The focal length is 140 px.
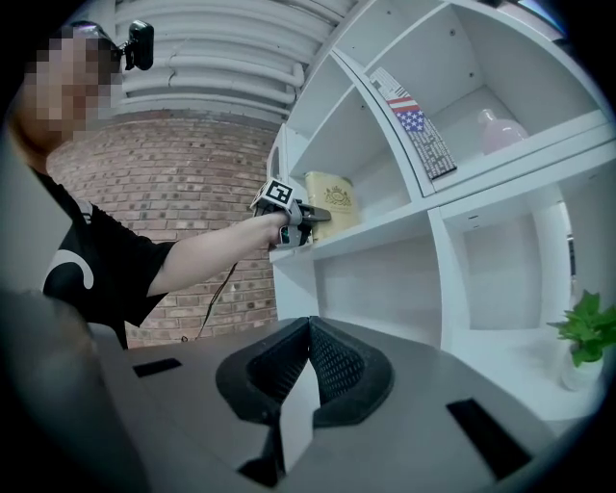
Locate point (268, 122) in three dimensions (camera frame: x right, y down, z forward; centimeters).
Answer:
(-37.2, -110.8, 107.4)

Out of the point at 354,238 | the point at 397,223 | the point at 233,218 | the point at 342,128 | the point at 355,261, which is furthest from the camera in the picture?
the point at 233,218

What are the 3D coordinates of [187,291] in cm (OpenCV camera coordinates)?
(-63.2, 24.4, 60.7)

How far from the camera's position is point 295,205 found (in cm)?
31.9

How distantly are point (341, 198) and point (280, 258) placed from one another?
338 millimetres

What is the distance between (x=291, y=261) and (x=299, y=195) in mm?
311

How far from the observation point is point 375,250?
54.4 cm

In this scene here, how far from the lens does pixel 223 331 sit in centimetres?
64.8

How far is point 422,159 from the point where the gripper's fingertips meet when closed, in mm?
219

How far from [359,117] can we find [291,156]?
345 mm

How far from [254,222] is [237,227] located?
0.038 meters

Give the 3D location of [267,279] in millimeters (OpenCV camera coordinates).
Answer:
(-247, 209, 827)

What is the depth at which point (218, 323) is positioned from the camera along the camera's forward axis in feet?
2.125

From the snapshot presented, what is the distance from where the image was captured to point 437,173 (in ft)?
0.412

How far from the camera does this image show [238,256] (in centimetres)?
28.3

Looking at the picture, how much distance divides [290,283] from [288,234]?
1.583 feet

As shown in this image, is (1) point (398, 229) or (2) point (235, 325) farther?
(2) point (235, 325)

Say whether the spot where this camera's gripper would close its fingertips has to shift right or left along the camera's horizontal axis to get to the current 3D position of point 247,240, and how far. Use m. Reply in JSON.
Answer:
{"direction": "left", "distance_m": 0.119}

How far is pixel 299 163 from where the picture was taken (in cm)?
48.4

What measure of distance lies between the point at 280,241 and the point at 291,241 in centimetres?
2.3

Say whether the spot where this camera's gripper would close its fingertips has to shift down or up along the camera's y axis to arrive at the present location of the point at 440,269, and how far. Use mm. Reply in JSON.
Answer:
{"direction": "up", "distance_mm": 24}

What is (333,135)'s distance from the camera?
36.8cm

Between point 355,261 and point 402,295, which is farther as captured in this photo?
point 355,261

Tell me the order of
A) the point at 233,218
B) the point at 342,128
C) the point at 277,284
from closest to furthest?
the point at 342,128 < the point at 277,284 < the point at 233,218

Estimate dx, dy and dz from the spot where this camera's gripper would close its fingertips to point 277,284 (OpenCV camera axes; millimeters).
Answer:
(-151, 151, 606)

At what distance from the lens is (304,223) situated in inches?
14.95

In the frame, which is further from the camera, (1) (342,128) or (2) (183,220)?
(2) (183,220)
